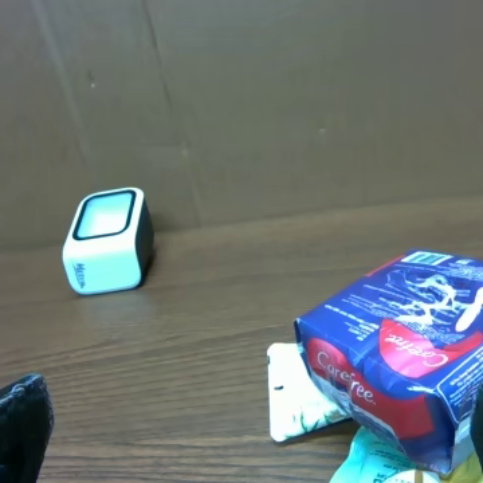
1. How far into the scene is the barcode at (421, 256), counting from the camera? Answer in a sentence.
The camera is 296 mm from the barcode at (421, 256).
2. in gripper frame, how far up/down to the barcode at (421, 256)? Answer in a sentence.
For the arm to point straight at the barcode at (421, 256), its up/down shift in gripper coordinates is 63 mm down.
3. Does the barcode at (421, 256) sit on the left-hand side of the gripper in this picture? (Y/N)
N.
